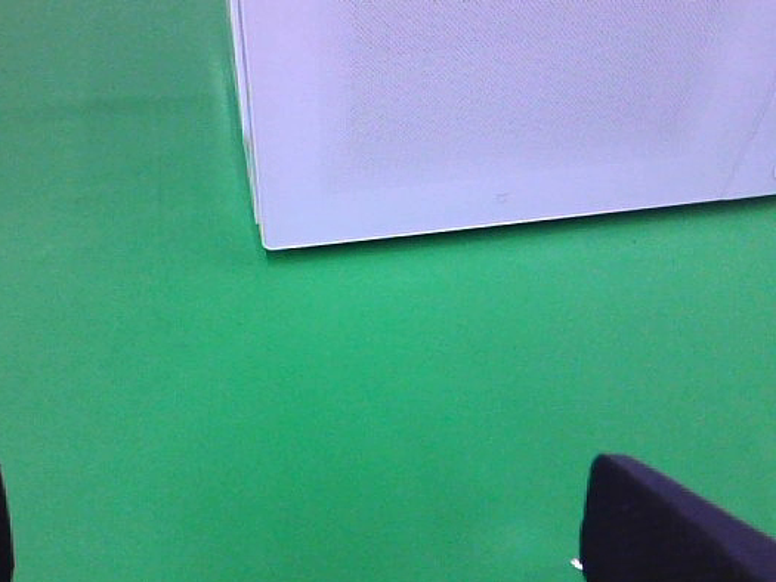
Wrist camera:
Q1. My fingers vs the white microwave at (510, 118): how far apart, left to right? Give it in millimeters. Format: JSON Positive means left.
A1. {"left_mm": -150}

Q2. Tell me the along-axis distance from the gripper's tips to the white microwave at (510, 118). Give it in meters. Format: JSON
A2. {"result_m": 0.416}

